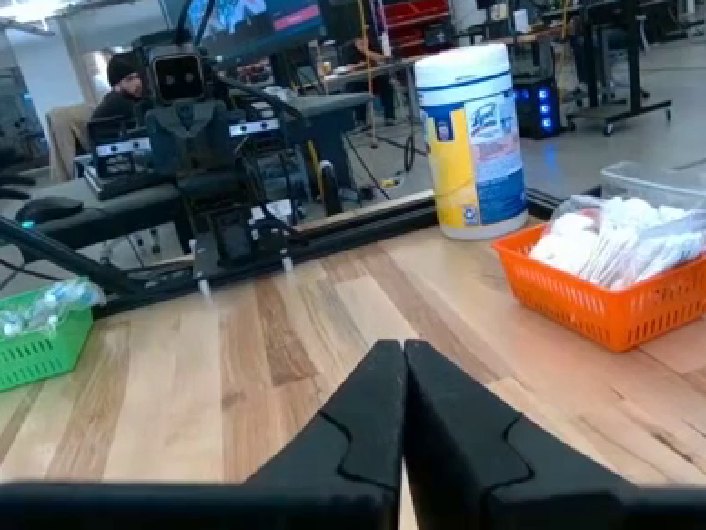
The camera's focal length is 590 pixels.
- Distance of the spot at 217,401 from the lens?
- about 48.3 cm
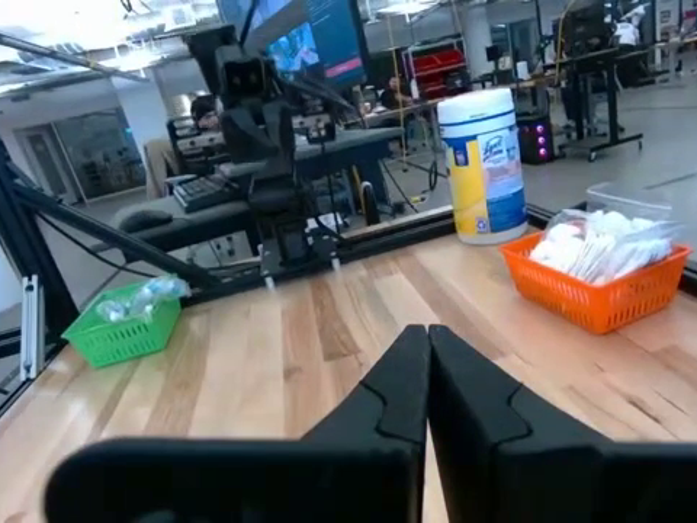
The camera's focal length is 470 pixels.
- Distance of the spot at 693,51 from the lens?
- about 503.9 cm
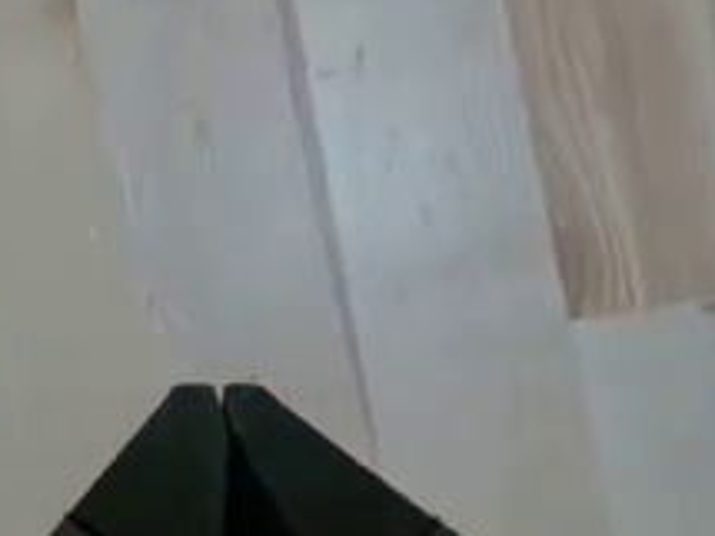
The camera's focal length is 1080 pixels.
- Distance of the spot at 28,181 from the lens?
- about 20.1 cm
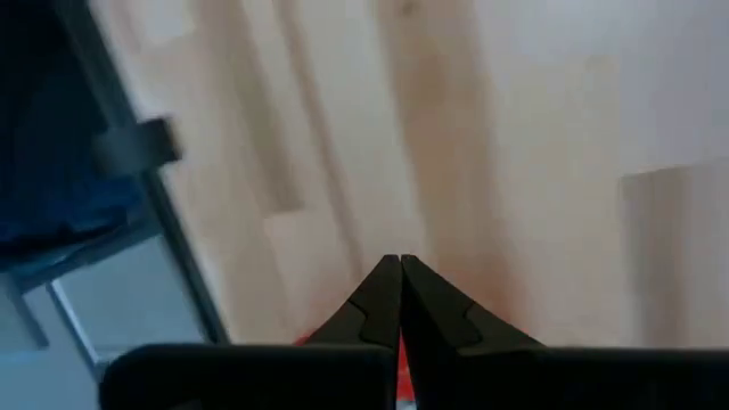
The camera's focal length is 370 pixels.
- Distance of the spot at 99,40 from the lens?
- about 19.2 cm
